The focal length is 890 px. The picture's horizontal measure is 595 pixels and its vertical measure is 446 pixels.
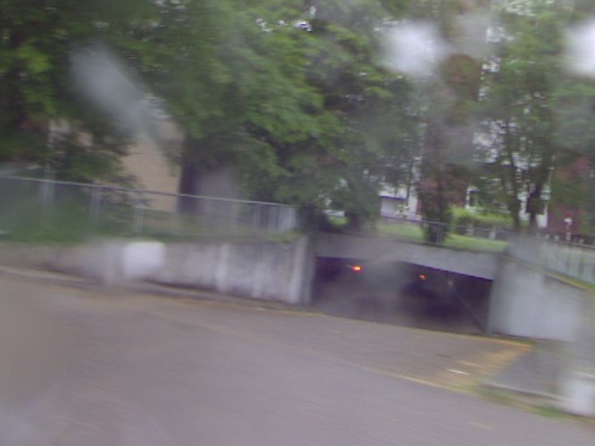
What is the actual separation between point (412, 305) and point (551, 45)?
1840 cm

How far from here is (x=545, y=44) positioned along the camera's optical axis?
26.7 meters

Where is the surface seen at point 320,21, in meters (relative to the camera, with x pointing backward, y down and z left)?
(-28.90, -6.35, -0.75)

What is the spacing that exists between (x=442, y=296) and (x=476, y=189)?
1427cm

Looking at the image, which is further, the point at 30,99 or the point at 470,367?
the point at 30,99

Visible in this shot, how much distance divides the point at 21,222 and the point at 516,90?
1731 centimetres

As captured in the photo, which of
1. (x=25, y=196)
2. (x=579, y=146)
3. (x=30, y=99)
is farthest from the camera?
(x=579, y=146)

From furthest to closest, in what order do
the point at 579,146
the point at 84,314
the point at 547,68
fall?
1. the point at 547,68
2. the point at 579,146
3. the point at 84,314

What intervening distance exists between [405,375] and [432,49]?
89.3ft

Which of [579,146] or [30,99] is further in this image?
[579,146]

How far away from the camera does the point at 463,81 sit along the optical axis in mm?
37174

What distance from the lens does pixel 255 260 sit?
21.1m

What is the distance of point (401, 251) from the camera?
112 feet

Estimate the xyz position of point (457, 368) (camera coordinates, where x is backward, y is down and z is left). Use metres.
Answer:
(-10.06, 1.58, -1.83)

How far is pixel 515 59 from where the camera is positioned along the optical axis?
30.1 meters

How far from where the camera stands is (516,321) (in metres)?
27.4

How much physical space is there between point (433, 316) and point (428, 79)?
10526 millimetres

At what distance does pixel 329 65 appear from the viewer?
27338 mm

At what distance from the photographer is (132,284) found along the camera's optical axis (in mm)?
15041

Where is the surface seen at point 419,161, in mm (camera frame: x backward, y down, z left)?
(-33371, -2266, -4592)

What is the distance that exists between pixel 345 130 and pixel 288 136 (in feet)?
8.86

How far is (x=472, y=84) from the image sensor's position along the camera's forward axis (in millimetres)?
32399

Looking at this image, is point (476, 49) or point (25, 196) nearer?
point (25, 196)
